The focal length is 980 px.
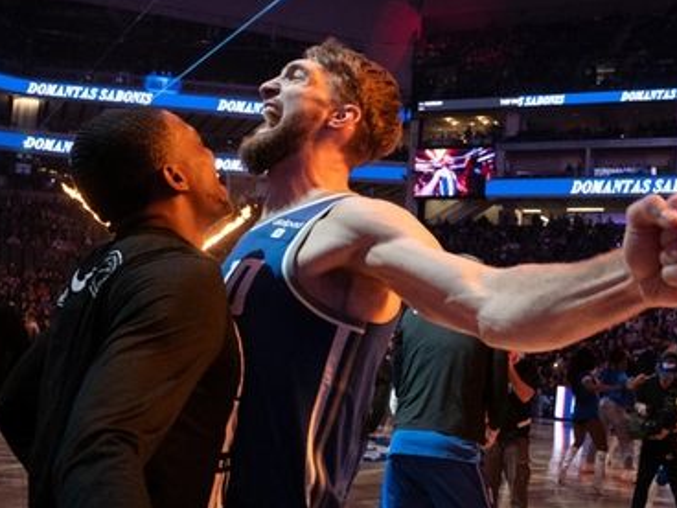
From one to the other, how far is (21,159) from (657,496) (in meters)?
32.9

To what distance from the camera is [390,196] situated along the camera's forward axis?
42.5 m

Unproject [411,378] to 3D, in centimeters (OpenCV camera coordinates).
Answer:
(38, 64, 505)

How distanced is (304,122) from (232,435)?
75cm

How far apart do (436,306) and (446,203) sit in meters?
39.7

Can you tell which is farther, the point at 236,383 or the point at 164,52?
the point at 164,52

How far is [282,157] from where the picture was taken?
7.37ft

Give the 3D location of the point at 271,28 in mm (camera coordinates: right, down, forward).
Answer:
(-2635, -8903, 38793)

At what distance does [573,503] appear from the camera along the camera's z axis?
10.4 m

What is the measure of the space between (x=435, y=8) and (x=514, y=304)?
4136 cm

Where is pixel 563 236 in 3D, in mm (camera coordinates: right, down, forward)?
(8220, -637, 35311)

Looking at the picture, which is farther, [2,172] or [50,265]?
[2,172]

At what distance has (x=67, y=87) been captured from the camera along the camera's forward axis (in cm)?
3683

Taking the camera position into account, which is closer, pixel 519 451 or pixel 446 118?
pixel 519 451

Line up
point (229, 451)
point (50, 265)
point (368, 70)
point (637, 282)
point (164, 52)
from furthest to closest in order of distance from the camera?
point (164, 52) > point (50, 265) > point (368, 70) > point (229, 451) > point (637, 282)

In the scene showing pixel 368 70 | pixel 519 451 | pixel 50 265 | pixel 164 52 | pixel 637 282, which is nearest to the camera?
pixel 637 282

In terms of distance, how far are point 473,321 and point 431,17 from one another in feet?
136

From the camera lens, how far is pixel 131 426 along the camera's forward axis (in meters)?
1.33

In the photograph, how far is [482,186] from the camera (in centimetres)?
3330

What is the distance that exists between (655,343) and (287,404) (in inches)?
759

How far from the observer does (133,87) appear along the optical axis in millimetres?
37083

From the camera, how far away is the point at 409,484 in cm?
457

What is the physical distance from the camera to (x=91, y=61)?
133ft
